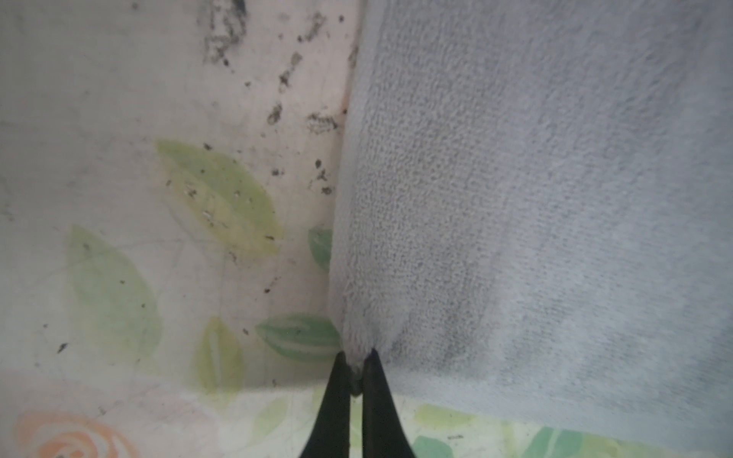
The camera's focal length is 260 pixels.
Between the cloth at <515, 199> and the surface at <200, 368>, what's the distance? Roughly 12.2 centimeters.
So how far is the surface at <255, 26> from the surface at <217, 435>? That's roughly 13.8 centimeters.
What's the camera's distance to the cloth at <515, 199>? Depth: 7.8 centimeters.
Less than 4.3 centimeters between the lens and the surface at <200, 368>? No.
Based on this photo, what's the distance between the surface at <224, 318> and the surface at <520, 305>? About 10.3 centimeters.
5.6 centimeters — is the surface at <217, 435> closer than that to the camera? No.
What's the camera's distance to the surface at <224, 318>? Somewhere near 9.1 centimeters.
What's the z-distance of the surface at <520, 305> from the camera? The camera is 8.8 centimeters from the surface at <520, 305>.
